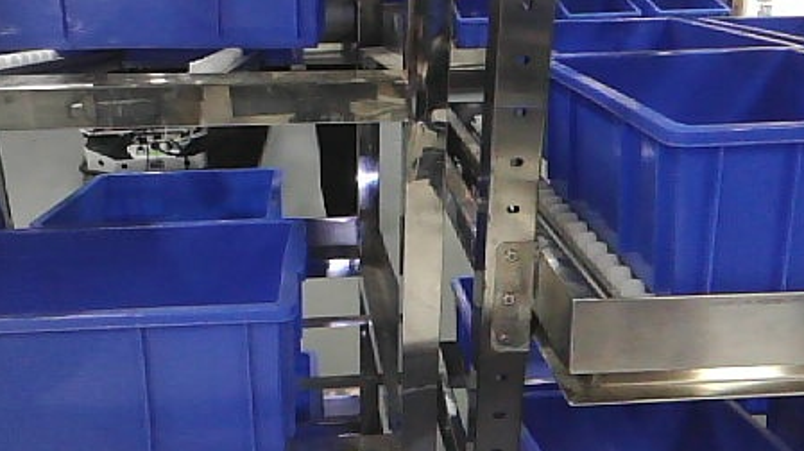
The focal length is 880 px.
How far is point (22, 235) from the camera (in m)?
1.16
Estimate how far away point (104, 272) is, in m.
1.17
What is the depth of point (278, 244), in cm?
116.9
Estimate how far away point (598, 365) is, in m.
0.77
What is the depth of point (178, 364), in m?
0.86
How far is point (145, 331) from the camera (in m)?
0.84
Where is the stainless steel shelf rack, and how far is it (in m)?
(604, 342), 0.758 m
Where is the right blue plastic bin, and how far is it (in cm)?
(738, 169), 74.1 cm
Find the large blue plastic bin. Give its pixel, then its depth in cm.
(79, 348), 85.0 cm
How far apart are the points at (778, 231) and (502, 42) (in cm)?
29.0
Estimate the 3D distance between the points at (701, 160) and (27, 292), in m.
0.87
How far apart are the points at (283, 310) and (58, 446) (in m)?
0.27
